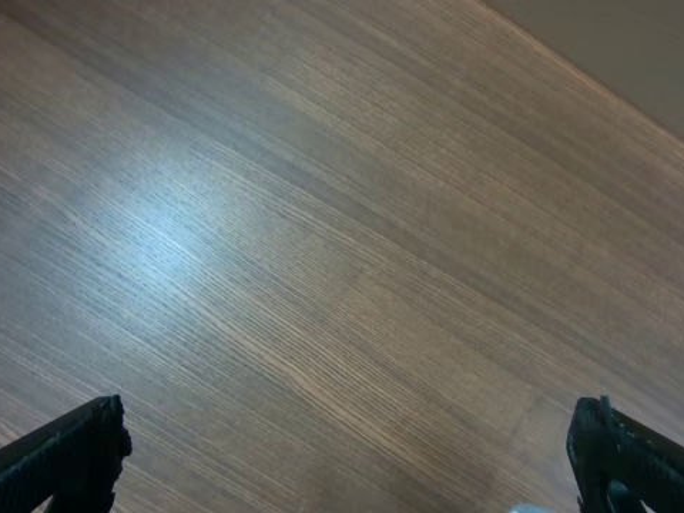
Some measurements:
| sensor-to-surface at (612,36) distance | 44.4 centimeters |
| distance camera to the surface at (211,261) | 34.6 centimeters |
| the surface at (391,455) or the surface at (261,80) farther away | The surface at (261,80) |
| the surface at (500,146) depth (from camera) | 40.3 centimeters |
